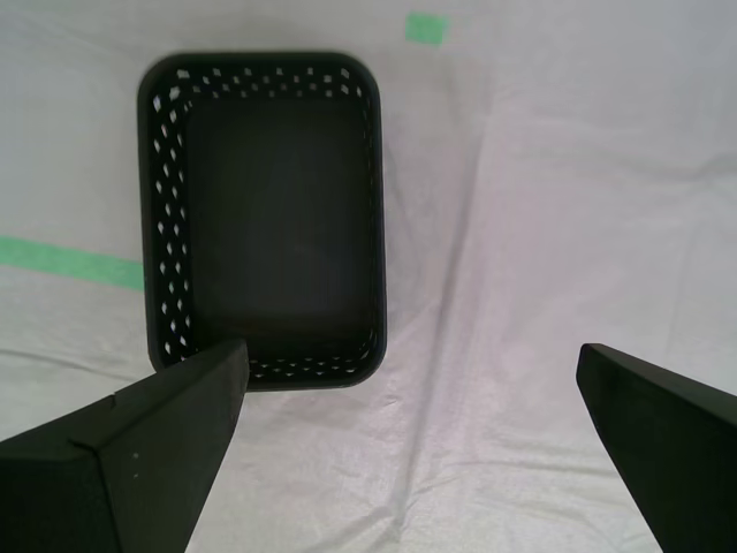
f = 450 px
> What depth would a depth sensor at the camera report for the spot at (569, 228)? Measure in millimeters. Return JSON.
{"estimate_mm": 319}
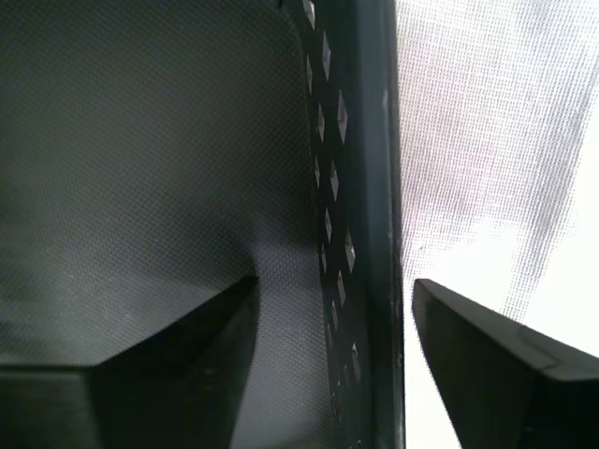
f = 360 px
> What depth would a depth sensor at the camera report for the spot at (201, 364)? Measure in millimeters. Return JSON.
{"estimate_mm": 62}
